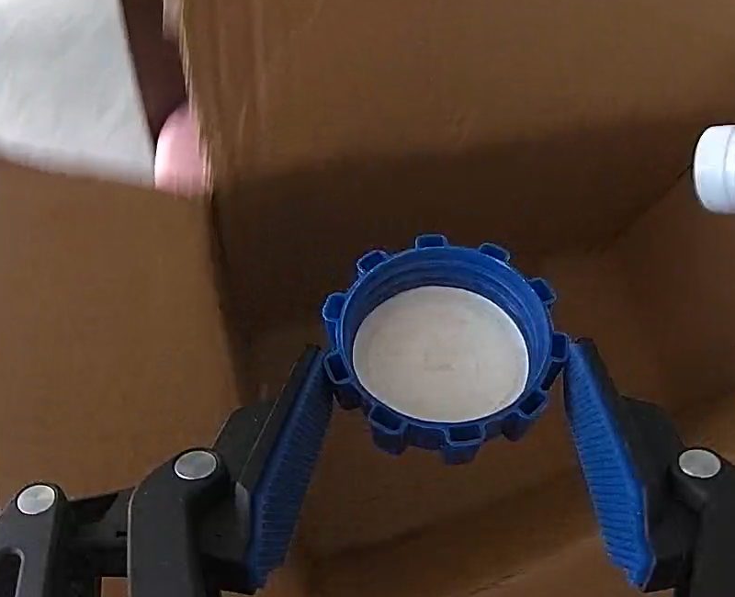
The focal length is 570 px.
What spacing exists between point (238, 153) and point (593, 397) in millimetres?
156

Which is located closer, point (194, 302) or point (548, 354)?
point (548, 354)

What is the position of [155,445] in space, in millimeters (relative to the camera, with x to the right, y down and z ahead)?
(-62, 44, 152)

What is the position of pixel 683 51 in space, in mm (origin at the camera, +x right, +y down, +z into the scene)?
(159, -123, 235)

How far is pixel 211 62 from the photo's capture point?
0.180 m

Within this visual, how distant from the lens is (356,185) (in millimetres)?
238

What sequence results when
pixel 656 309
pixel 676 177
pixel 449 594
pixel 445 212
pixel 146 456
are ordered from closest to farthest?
pixel 146 456
pixel 449 594
pixel 445 212
pixel 676 177
pixel 656 309

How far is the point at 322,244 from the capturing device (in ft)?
0.919

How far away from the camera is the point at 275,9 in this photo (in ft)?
0.577

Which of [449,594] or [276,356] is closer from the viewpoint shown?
[449,594]

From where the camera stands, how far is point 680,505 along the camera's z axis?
0.072 metres

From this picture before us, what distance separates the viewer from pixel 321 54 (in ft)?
0.627

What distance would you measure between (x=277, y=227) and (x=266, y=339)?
0.138 m

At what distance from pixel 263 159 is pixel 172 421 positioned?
0.103 meters

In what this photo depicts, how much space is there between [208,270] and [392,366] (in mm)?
87

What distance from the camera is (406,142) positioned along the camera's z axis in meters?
0.225

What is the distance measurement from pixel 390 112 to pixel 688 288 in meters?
0.266

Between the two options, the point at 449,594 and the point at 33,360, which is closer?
the point at 33,360

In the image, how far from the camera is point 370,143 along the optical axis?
0.219 m

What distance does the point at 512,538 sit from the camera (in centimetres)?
22.1

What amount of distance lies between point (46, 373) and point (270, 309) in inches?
8.07

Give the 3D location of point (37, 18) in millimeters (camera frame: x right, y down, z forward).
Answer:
(-920, -692, 1194)

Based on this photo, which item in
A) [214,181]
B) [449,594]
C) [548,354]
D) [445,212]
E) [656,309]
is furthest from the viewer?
[656,309]
